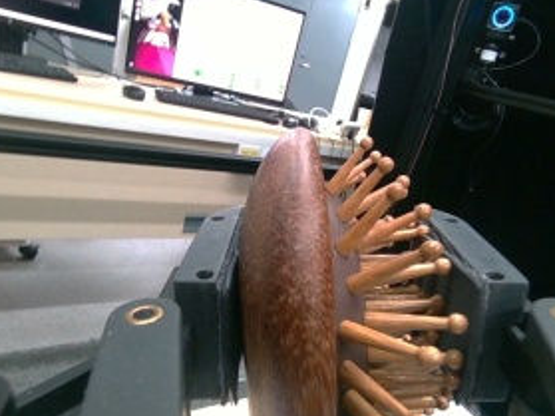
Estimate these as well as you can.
* **front-most of the surface at (x=448, y=339), the surface at (x=307, y=76):** the surface at (x=448, y=339)
* **the surface at (x=540, y=84) distance from the wooden hairbrush near (x=293, y=307):** 54.2 inches
* **the wooden hairbrush near (x=293, y=307) distance to camera:** 2.9 inches
* **the surface at (x=540, y=84) range from camera:** 46.6 inches
* **the surface at (x=514, y=231) z-depth:** 49.5 inches
